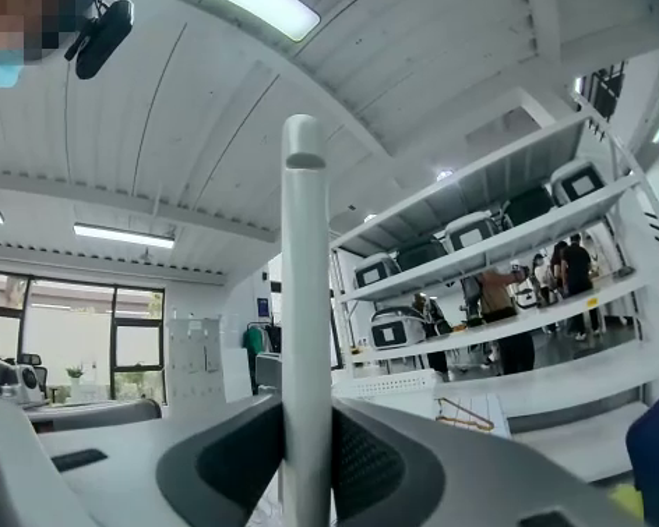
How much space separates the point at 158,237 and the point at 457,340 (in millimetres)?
2695

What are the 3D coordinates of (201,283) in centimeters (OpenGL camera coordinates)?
(-231.9, -33.4, -342.0)

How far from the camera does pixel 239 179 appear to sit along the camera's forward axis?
1956mm

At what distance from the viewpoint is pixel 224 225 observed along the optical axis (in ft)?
7.708

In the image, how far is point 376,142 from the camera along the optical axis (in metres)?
1.758

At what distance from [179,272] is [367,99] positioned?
365.4cm

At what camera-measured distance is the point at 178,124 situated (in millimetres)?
1269

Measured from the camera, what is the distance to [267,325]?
12.047 ft

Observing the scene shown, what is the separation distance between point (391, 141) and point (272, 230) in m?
1.846

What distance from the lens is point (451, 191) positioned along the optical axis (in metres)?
1.239

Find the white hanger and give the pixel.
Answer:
(467, 417)

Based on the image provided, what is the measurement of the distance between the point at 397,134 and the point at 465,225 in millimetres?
1313

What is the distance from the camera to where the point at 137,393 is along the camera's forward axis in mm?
2126

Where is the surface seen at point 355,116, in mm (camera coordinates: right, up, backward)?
(220, 1173, -1527)

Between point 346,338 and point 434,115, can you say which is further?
point 434,115

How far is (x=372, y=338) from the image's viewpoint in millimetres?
1316

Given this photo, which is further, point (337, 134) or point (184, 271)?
point (184, 271)

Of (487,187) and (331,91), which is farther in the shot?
(331,91)
